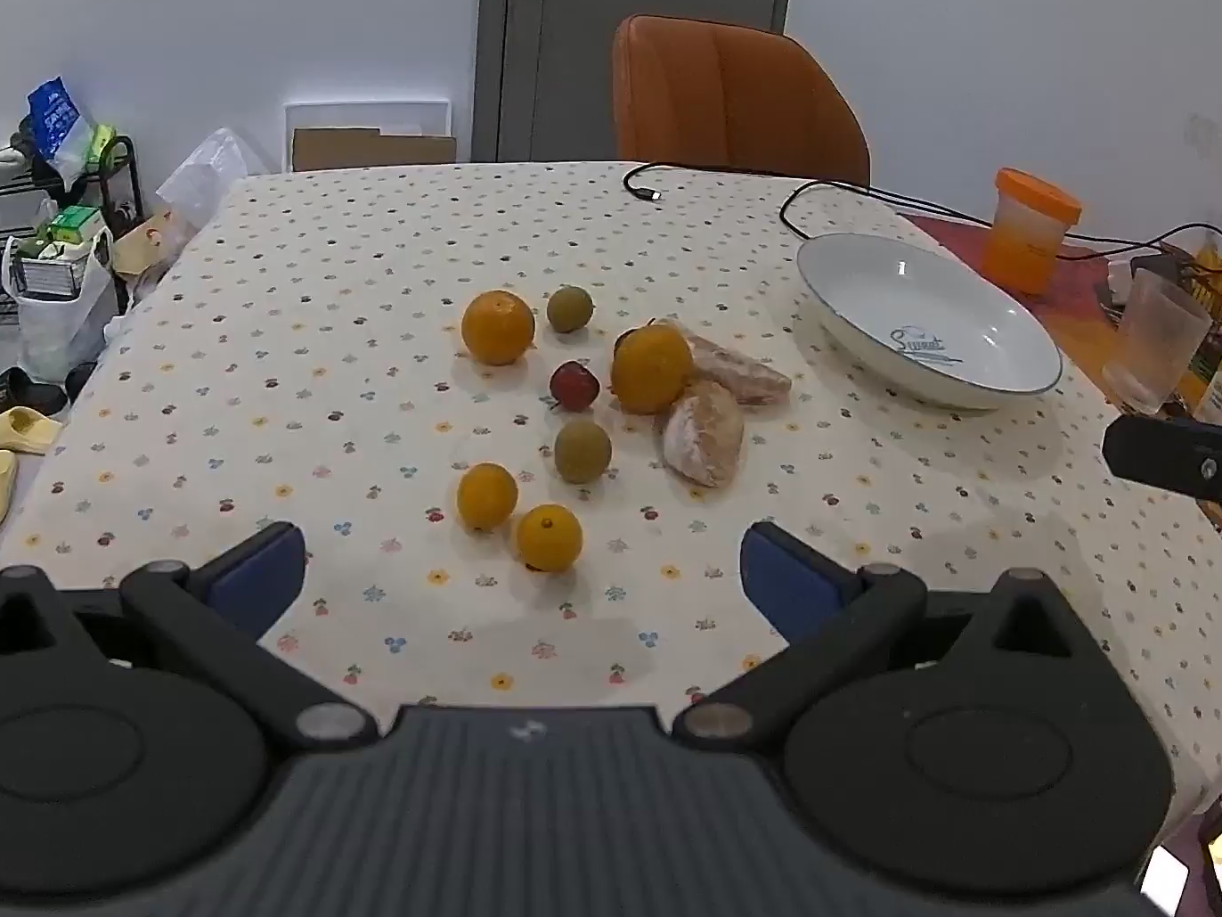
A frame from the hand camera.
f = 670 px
<question>If the image is revealed gradually from the bottom up, which of the orange-lidded jar or the dark red fruit near (575,388) appears last?</question>
<answer>the orange-lidded jar</answer>
<question>For the white plate near (916,316) to come late in a sideways sweep across the picture, which side should the sweep start on, right or left?</question>
<answer>left</answer>
<question>In a camera coordinate system whose z axis points into the scene, would the orange-lidded jar sit at a lower z than the brownish-green round fruit near (580,449)?</question>
<answer>no</answer>
<question>Which direction would be a mistaken instruction for sliding from the dark red fruit near (575,388) over to the orange-lidded jar in this image, left or right?</question>
<answer>left</answer>
<question>Along the camera's left-right direction, which way would the orange-lidded jar have to move to get closer to the brownish-green round fruit near (580,449): right or left?</question>
<answer>left</answer>
<question>With y pointing up, when moving the mouse from the orange-lidded jar to the dark red fruit near (575,388), is the vertical offset positive or negative?</question>
<answer>negative</answer>
